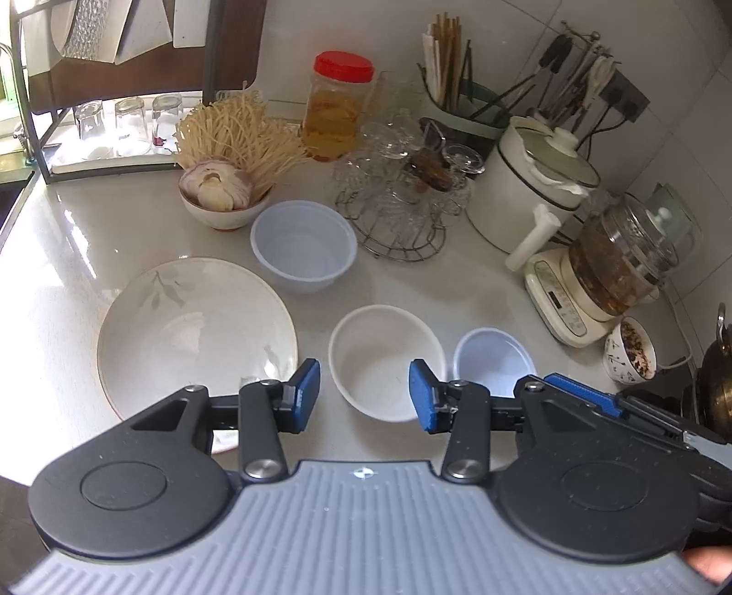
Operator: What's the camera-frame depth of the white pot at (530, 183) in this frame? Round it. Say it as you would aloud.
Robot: Forty-four centimetres.
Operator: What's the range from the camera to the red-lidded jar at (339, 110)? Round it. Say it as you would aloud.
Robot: Forty-eight centimetres.
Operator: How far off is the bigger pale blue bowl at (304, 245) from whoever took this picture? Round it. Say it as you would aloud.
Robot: Forty-two centimetres.
